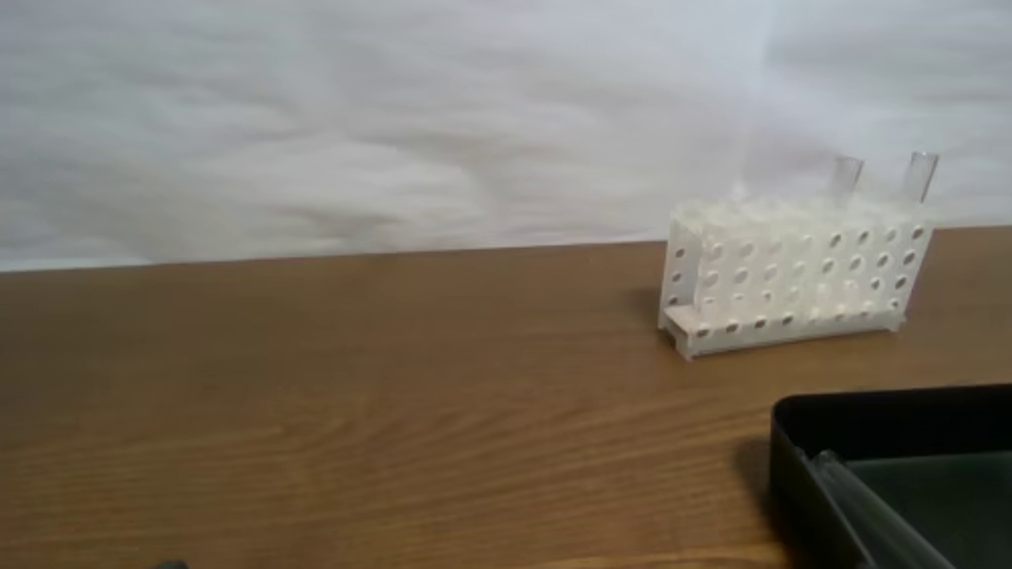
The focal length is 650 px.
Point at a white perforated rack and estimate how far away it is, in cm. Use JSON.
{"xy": [787, 270], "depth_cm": 44.2}
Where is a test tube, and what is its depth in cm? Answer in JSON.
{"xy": [920, 169], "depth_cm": 61.5}
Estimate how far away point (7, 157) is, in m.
0.550
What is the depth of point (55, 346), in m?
0.481
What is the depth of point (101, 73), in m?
0.522
